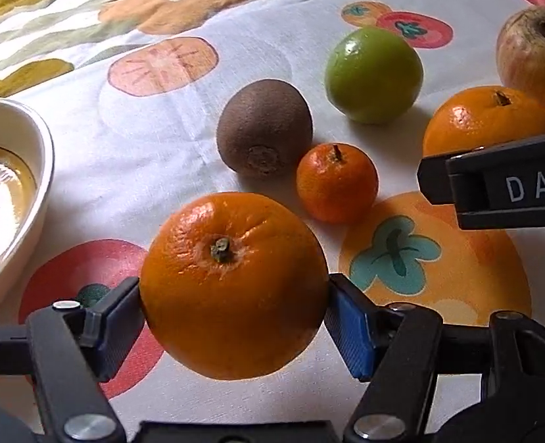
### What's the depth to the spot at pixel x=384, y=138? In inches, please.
10.6 in

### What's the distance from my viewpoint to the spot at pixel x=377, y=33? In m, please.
0.255 m

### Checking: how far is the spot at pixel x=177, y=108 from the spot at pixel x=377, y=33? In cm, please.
13.2 cm

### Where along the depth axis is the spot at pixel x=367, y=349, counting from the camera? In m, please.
0.107 m

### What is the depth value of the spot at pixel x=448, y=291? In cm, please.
20.2 cm

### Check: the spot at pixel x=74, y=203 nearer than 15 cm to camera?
nope

